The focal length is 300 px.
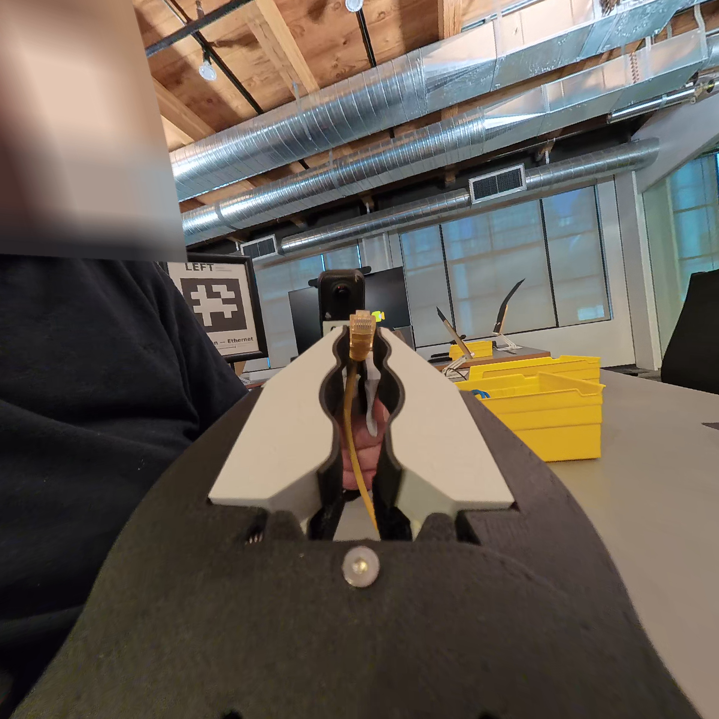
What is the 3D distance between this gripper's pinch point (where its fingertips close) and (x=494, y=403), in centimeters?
34.1

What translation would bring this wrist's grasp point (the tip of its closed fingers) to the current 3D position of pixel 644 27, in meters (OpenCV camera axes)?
(2.017, -2.340, 1.984)

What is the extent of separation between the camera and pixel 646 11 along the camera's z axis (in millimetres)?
2017

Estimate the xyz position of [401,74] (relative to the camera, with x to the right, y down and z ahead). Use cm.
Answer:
(32.2, -217.7, 230.6)

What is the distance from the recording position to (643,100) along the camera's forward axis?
9.198 ft

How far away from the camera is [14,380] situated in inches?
8.98

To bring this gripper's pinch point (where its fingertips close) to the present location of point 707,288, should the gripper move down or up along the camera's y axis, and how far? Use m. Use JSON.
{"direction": "up", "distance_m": 0.236}

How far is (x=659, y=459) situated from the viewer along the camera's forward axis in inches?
15.59

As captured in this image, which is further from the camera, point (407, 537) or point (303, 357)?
point (407, 537)

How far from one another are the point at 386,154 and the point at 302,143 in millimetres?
887

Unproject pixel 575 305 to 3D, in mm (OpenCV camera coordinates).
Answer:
(3316, -838, 4642)

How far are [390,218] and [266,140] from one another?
7.466 feet

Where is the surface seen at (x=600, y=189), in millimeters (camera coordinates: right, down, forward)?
(3509, -2482, 4399)

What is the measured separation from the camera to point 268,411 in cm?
8.6

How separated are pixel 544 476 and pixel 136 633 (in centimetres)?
7.9

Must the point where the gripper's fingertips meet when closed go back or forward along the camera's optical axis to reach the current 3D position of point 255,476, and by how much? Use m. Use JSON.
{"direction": "back", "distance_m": 0.085}

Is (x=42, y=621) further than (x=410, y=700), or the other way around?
(x=42, y=621)

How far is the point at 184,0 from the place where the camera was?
2101mm

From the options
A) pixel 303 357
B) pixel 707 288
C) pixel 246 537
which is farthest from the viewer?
pixel 707 288

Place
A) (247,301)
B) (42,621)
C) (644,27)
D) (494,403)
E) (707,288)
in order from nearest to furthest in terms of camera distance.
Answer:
(42,621) < (494,403) < (247,301) < (707,288) < (644,27)

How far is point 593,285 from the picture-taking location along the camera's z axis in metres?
4.569

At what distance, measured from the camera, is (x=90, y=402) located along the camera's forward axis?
26.4 centimetres

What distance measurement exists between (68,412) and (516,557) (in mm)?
335

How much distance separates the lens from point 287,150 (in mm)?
2795

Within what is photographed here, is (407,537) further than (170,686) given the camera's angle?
Yes

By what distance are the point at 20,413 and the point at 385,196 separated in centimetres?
528.2

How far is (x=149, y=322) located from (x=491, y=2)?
3642 mm
